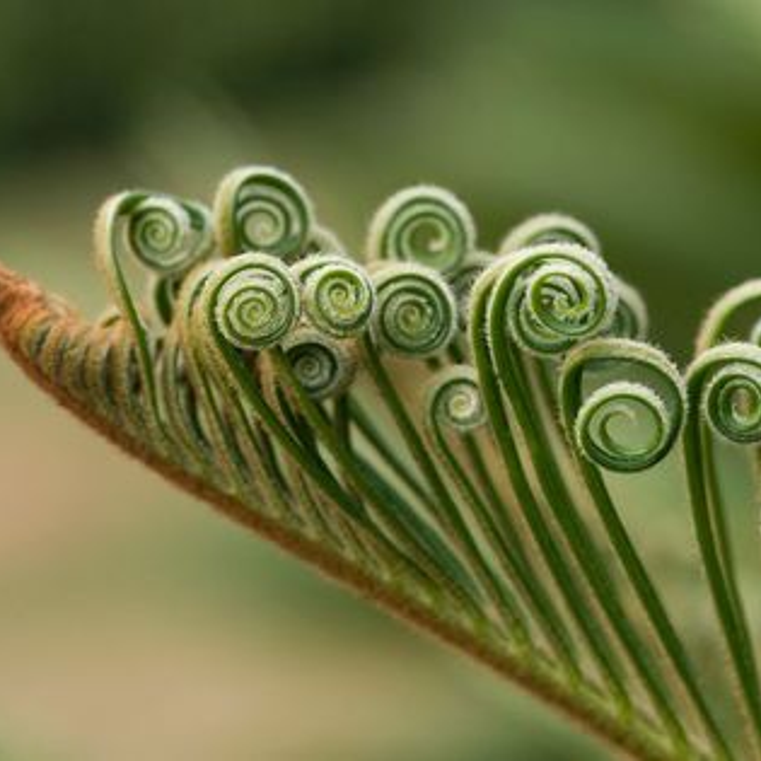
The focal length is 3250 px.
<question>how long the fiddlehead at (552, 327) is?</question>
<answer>3.8 centimeters</answer>
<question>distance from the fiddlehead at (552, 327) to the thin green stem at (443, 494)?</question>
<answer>2.0 centimeters</answer>
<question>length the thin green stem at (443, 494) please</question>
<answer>2.6 centimeters</answer>
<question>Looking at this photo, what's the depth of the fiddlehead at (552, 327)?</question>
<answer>23.9 centimeters</answer>
